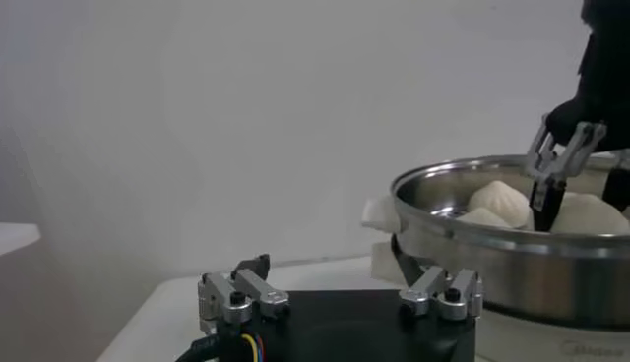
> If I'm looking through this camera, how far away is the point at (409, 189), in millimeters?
429 millimeters
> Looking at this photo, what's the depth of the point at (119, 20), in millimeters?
579 millimeters
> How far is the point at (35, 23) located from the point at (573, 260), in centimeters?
84.4 centimeters
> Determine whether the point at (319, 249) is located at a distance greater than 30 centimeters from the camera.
yes
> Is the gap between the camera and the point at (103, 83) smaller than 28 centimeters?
no
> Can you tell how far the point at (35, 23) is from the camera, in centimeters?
57.8 centimeters
